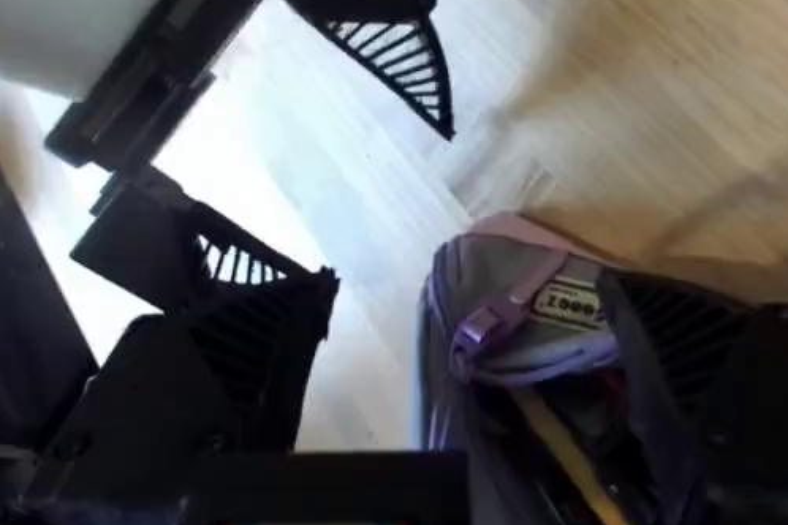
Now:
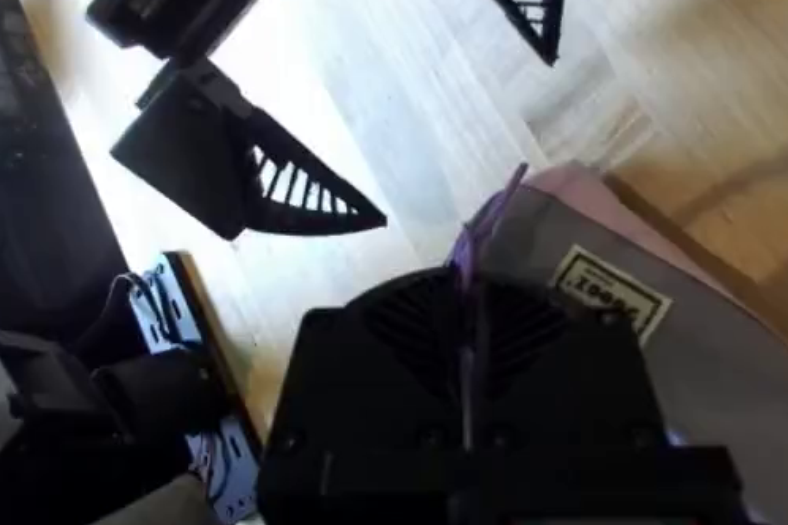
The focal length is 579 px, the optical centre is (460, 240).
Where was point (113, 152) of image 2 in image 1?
[72, 255]
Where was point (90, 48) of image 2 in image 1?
[51, 170]
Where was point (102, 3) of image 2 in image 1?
[57, 134]
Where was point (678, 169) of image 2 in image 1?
[579, 214]
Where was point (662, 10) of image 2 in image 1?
[546, 83]
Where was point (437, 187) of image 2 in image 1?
[380, 256]
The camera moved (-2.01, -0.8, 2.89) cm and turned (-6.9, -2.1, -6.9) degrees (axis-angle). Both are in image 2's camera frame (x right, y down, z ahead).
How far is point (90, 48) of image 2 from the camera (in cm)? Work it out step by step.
In image 1: (51, 170)
Lens distortion: small
Without the rotation = (51, 170) rotated by (6.9, 2.1, 6.9) degrees = (87, 53)
Parallax in y = 53 - 48 = 5 px, too small to triangulate
Estimated depth ≈ 48.7 cm
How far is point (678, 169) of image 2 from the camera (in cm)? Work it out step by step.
In image 1: (579, 214)
Lens distortion: small
Without the rotation = (579, 214) rotated by (6.9, 2.1, 6.9) degrees = (609, 159)
Parallax in x = 609 - 678 = -69 px
Pixels from centre = 609 - 460 = 149 px
Depth = (focal length × move right - pixels from centre × move ahead) / parallax = (579 × (-2.01) - 149 × 2.89) / (-69) = (-1163.79 - 430.61) / (-69) = -1594.4 / (-69) = 23.1 cm
